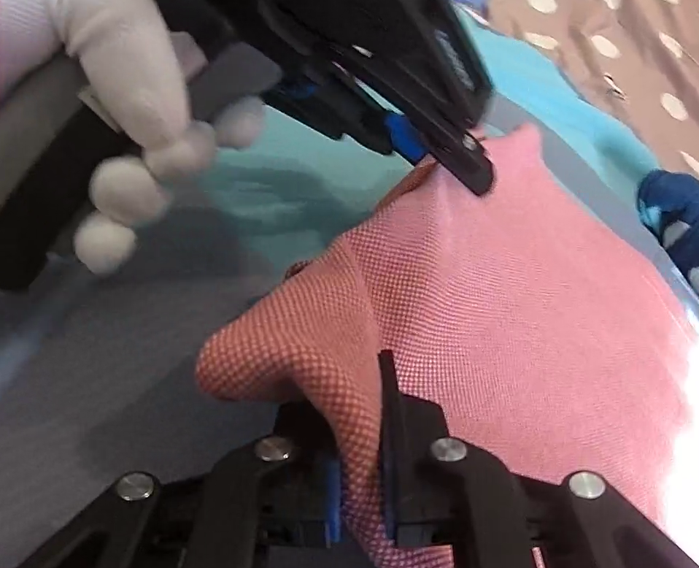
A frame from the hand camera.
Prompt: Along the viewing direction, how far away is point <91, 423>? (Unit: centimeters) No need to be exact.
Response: About 12 centimeters

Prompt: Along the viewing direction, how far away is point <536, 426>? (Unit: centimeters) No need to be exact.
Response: About 14 centimeters

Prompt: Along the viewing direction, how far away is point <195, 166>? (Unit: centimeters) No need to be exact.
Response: About 11 centimeters

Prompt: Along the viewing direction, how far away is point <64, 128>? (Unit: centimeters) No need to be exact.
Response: About 9 centimeters

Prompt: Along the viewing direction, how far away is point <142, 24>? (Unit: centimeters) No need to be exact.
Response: About 8 centimeters

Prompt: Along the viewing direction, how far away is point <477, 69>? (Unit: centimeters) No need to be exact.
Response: About 12 centimeters

